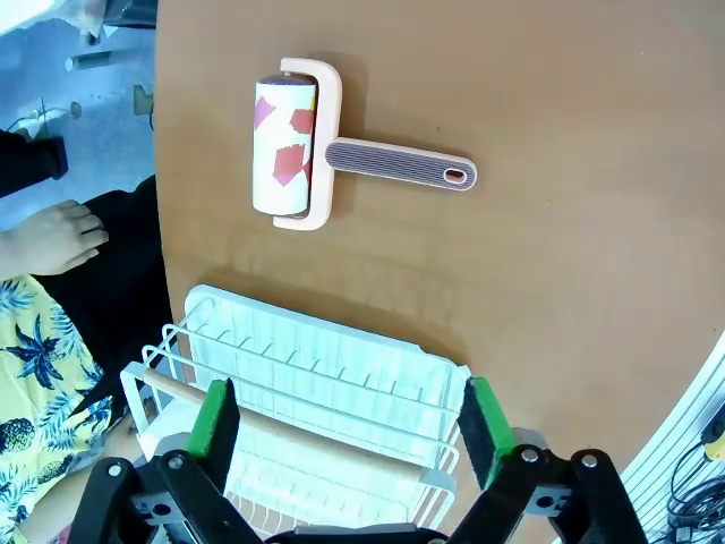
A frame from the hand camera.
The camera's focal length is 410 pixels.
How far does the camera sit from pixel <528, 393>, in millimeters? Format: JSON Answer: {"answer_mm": 365}
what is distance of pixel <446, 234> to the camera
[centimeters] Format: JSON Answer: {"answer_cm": 31.9}
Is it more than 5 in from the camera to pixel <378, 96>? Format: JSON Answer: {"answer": true}
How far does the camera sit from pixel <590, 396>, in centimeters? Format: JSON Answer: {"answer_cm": 34.4}
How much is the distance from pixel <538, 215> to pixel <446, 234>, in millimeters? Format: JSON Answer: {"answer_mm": 74}
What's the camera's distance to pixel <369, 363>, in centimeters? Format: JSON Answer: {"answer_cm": 39.1}
